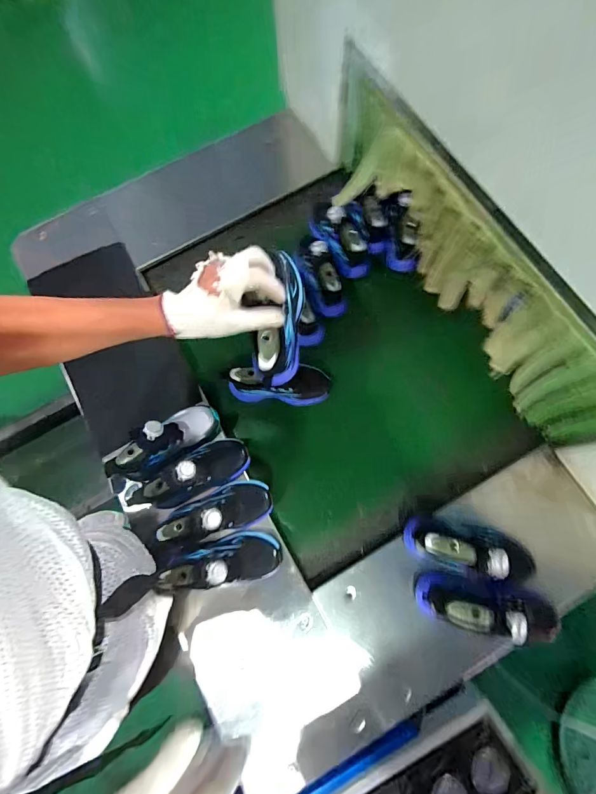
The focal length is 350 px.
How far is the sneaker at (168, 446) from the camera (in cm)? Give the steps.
Edge pixels: (107, 475), (214, 410)
Physical size across the view ≈ 22.8 cm
Size in pixels = √((214 - 107)² + (475 - 410)²) = 125 px
Depth = focal length × physical size / size in pixels = 350 × 22.8 / 125 = 63.8 cm
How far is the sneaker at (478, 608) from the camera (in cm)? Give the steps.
Edge pixels: (413, 585), (560, 628)
Physical size across the view ≈ 23.7 cm
Size in pixels = √((560 - 413)² + (628 - 585)²) = 153 px
Depth = focal length × physical size / size in pixels = 350 × 23.7 / 153 = 54.2 cm
